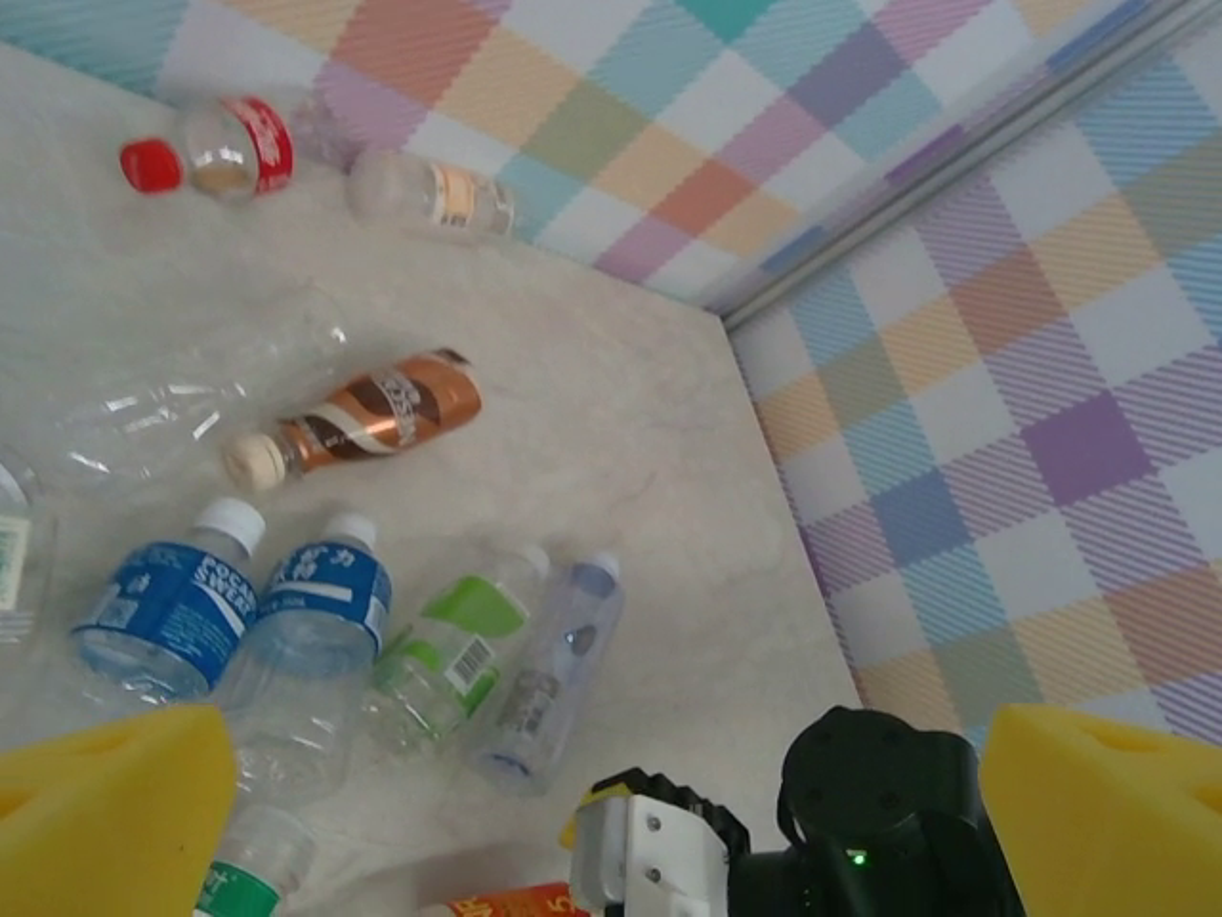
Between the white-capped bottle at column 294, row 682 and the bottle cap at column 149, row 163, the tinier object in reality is the bottle cap.
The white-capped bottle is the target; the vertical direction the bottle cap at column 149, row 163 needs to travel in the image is down.
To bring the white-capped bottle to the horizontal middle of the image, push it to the right.
